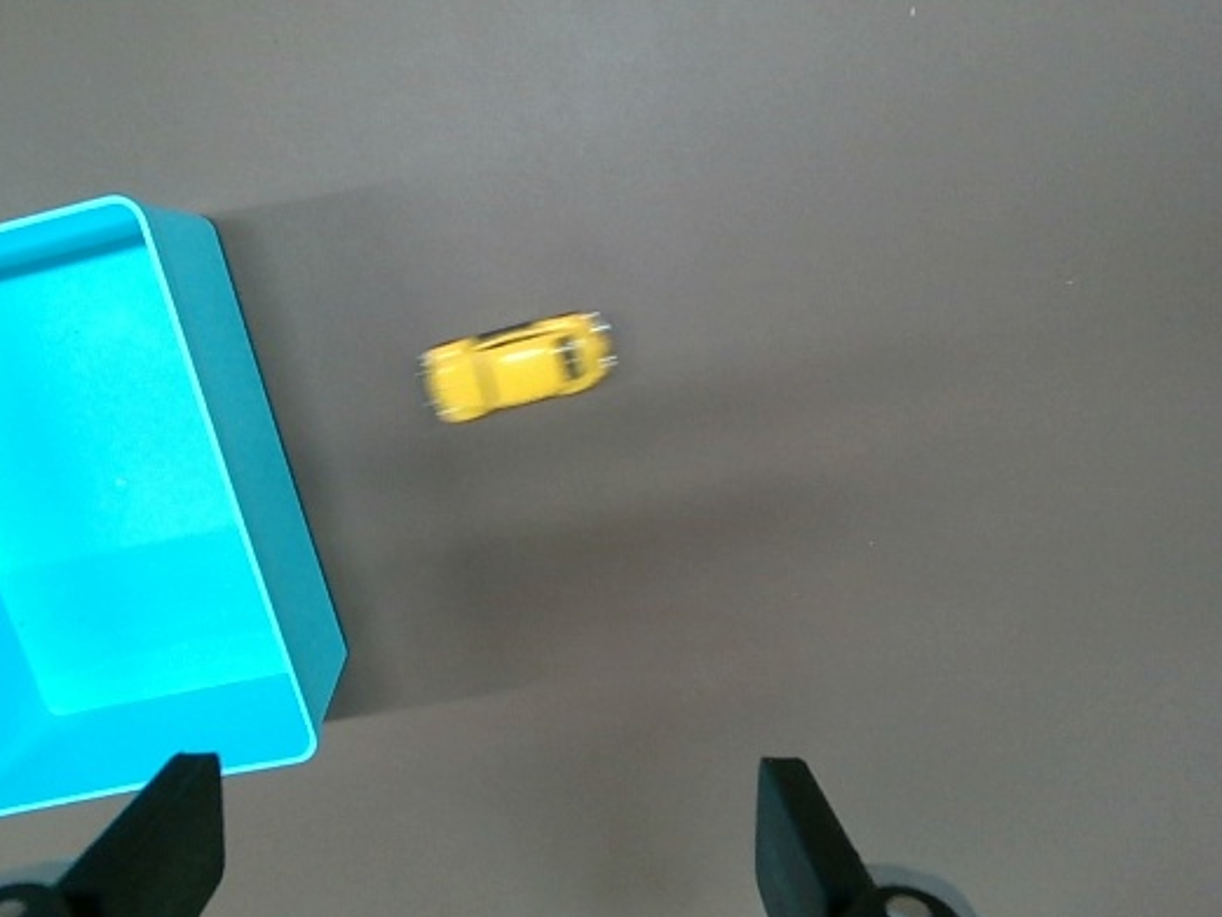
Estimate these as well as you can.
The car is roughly forty-six millimetres across.
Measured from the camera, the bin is five hundred thirteen millimetres away.
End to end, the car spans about one hundred thirteen millimetres.
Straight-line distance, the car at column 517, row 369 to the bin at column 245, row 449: one hundred sixty millimetres.
